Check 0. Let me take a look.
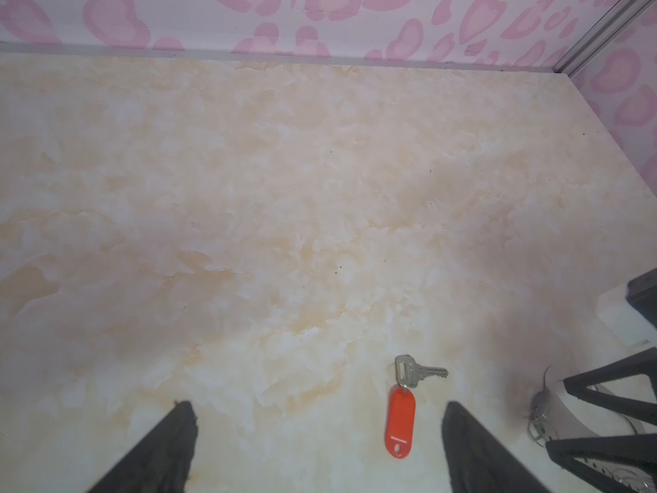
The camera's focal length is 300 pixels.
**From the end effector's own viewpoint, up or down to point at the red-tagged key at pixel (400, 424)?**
Down.

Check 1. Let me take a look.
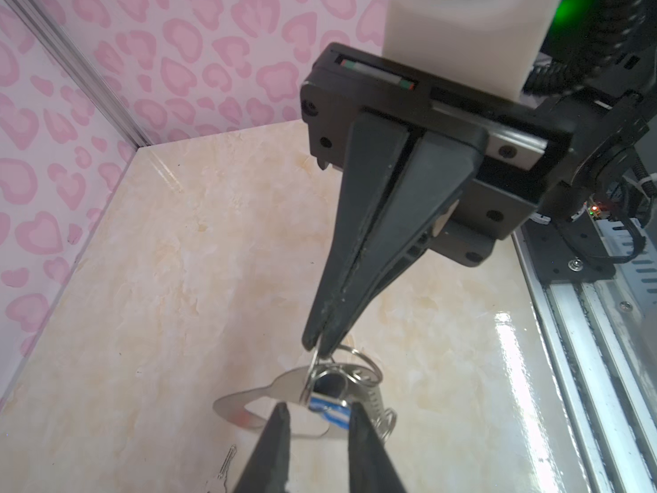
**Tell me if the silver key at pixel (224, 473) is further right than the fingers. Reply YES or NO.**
NO.

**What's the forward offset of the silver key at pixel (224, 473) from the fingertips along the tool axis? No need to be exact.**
125 millimeters.

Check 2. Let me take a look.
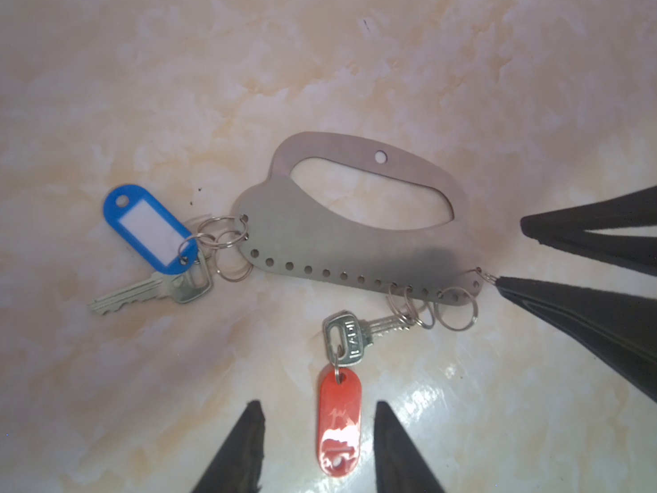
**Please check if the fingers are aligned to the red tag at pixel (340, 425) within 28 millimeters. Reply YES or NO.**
NO.

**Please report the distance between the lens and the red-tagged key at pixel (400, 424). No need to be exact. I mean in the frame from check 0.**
245 millimeters.

